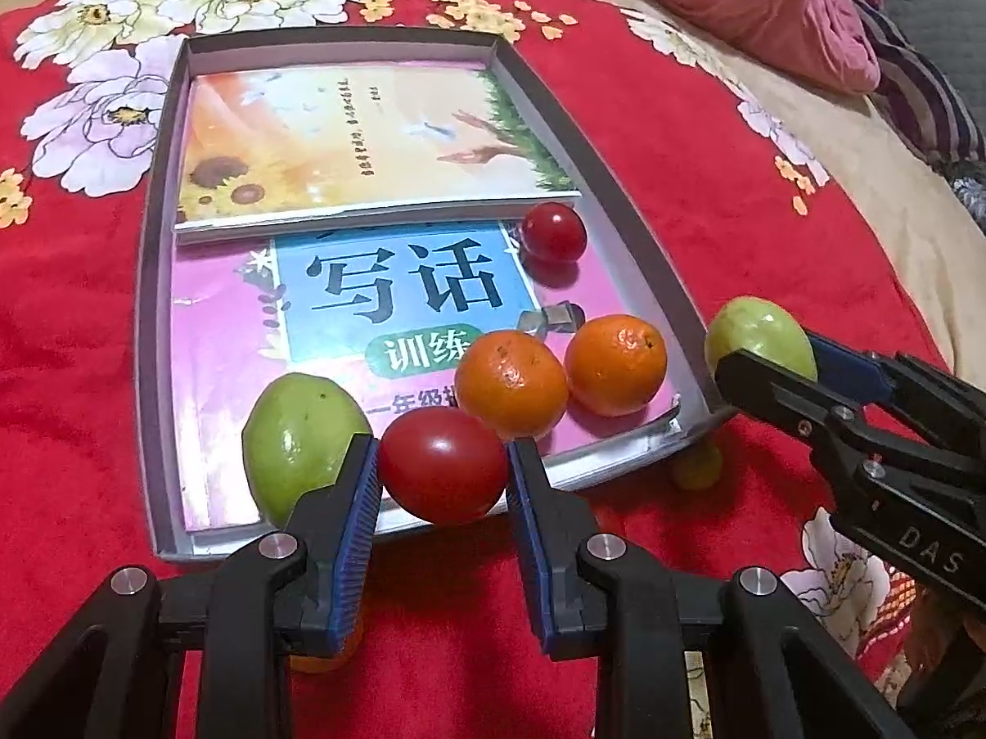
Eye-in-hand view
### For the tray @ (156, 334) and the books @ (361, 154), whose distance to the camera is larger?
books

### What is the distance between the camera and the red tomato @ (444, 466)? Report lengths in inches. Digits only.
4.2

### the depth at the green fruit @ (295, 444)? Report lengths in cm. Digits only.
13.7

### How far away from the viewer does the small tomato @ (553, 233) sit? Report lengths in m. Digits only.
0.230

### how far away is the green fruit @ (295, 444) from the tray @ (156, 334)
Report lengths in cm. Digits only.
8.0

